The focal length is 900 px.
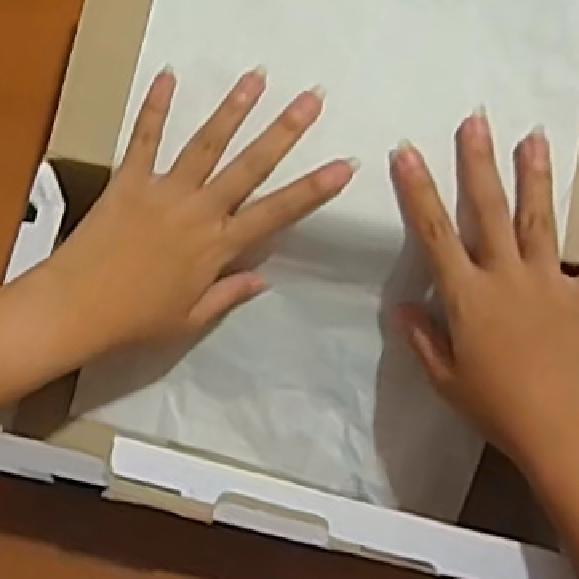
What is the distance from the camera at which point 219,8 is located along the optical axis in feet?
1.409

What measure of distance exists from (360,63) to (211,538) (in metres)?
0.254

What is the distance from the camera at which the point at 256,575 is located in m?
0.475

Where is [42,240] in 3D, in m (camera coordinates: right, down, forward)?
(-0.115, -0.023, 0.410)

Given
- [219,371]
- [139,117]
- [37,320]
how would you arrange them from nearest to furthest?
[37,320] → [139,117] → [219,371]

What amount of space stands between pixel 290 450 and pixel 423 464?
0.069 meters

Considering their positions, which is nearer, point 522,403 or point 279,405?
point 522,403

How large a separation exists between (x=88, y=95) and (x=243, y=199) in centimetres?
9.2

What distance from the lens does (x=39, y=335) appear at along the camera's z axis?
0.369 meters

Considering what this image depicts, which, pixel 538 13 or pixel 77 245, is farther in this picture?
pixel 538 13

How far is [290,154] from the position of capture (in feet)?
1.407

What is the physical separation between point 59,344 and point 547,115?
0.248 metres

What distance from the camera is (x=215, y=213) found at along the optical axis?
415 mm

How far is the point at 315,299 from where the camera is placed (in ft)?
1.558

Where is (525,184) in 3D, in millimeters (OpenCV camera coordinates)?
(108, -49, 425)

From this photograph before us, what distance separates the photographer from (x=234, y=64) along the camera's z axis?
431 millimetres

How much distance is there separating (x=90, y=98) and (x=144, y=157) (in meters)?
0.044

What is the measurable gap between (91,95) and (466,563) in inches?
10.52

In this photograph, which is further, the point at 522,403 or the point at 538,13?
the point at 538,13

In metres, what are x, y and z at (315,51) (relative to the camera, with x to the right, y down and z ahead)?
(0.013, -0.116, 0.434)

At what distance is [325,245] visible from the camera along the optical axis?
1.446 feet

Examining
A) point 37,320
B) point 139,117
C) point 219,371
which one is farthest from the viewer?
point 219,371

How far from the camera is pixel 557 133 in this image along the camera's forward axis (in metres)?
0.432
